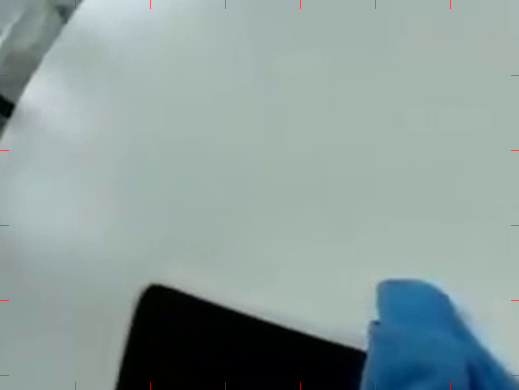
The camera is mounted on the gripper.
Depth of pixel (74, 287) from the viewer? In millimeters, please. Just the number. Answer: 271
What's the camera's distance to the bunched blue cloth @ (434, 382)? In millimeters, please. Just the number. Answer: 90
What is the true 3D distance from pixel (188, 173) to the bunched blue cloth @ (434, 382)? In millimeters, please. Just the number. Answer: 181
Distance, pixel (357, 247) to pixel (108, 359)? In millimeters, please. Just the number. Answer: 161
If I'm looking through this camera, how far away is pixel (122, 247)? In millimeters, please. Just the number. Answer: 250
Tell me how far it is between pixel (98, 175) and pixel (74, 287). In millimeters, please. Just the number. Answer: 83
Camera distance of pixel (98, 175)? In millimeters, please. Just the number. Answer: 308
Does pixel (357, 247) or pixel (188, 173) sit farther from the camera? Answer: pixel (188, 173)
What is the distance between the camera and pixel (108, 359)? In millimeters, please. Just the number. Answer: 222
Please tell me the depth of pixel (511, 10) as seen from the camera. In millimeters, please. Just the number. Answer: 169
